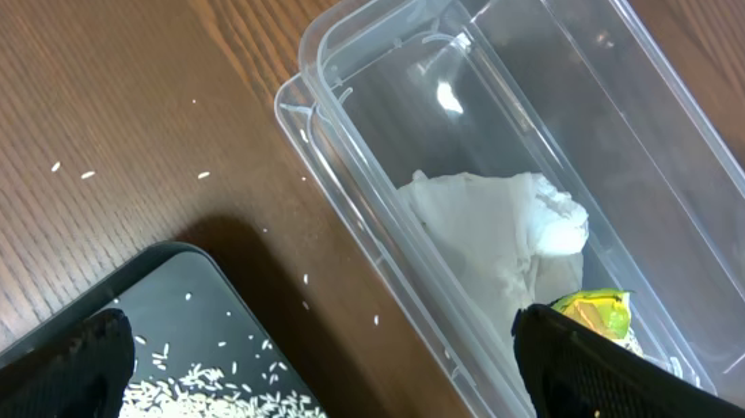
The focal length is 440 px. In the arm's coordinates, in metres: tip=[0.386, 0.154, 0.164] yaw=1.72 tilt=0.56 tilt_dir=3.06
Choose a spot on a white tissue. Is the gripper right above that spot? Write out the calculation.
White tissue: pixel (505, 227)
Spot straight below the gripper: (276, 254)
Error right in the image ≈ 0.128 m
Error up in the image ≈ 0.019 m
Image right, in the arm's axes = (cos(yaw), sin(yaw)) = (cos(1.72), sin(1.72)) = (-0.149, 0.989)
Image up, in the arm's axes = (-sin(yaw), cos(yaw)) = (-0.989, -0.149)
Move = error right * image right + error up * image up = 0.128 * (-0.149, 0.989) + 0.019 * (-0.989, -0.149) = (-0.038, 0.124) m
Goal = tip + move = (0.386, 0.154) + (-0.038, 0.124) = (0.348, 0.278) m
Length of the move = sqrt((-0.038)^2 + 0.124^2) = 0.130 m
Lined up (within 0.02 m)? 0.130 >= 0.02, so no
